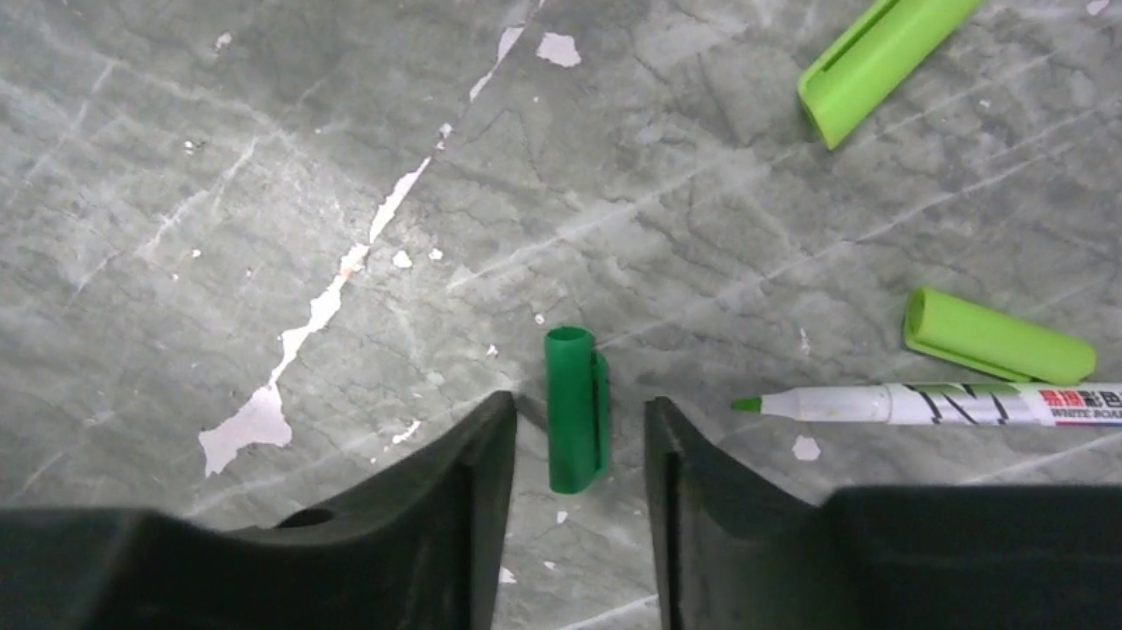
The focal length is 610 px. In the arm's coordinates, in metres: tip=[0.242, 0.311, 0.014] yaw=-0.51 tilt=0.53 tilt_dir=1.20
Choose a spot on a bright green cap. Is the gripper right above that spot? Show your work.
Bright green cap: at (575, 364)
Where the gripper would land: (581, 409)
Error right in the picture ~ -0.001 m
Error up in the picture ~ 0.013 m
Picture right, in the arm's axes = (cos(yaw), sin(yaw)) = (cos(-0.51), sin(-0.51)) = (0.873, -0.488)
Picture up, in the arm's axes = (-sin(yaw), cos(yaw)) = (0.488, 0.873)
Move = error right * picture right + error up * picture up = -0.001 * (0.873, -0.488) + 0.013 * (0.488, 0.873) = (0.005, 0.012) m
Target = tip + move = (0.242, 0.311) + (0.005, 0.012) = (0.247, 0.323) m
Distance to move = sqrt(0.005**2 + 0.012**2) = 0.013 m
Lined up (within 0.02 m)? 0.013 < 0.02, so yes
